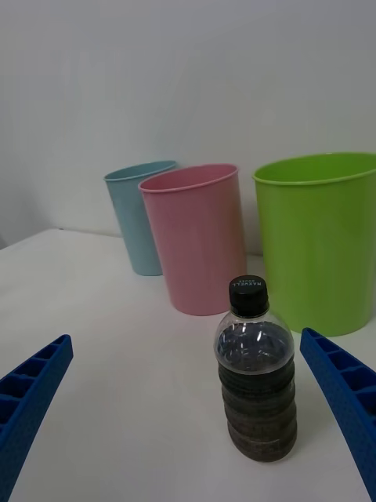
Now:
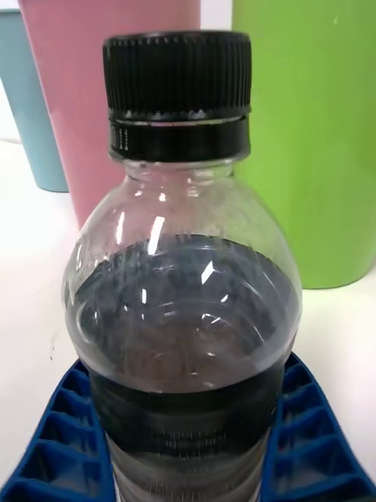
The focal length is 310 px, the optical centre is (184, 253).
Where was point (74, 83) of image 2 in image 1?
[173, 228]
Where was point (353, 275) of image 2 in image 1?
[355, 326]
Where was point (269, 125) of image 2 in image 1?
[283, 247]
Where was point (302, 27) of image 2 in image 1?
[291, 207]
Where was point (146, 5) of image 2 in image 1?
[210, 189]
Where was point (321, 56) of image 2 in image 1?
[303, 219]
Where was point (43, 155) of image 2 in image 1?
[140, 252]
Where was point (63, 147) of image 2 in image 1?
[164, 258]
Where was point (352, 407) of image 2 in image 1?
hidden
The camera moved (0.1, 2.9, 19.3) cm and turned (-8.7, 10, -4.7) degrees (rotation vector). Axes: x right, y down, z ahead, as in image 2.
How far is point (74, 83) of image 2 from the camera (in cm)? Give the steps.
Match in image 1: (173, 228)
Lens distortion: small
With the camera's turn undone = (173, 228) rotated by (8.7, -10, 4.7) degrees = (121, 175)
Disparity in y = 175 − 83 = 92 px
Pixels from centre = 175 − 253 = -78 px
Depth = (focal length × move down − pixels from centre × move ahead) / disparity = (310 × 2.9 − (-78) × 19.3) / 92 = (899 − (-1505.4)) / 92 = 2404.4 / 92 = 26.1 cm
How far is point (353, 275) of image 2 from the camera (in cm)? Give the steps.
Match in image 1: (355, 326)
Lens distortion: small
With the camera's turn undone = (355, 326) rotated by (8.7, -10, 4.7) degrees = (283, 284)
Disparity in x = 283 − 353 = -70 px
Pixels from centre = 283 − 184 = 99 px
Depth = (focal length × move right − pixels from centre × move ahead) / disparity = (310 × 0.1 − 99 × 19.3) / (-70) = (31 − 1910.7) / (-70) = -1879.7 / (-70) = 26.9 cm
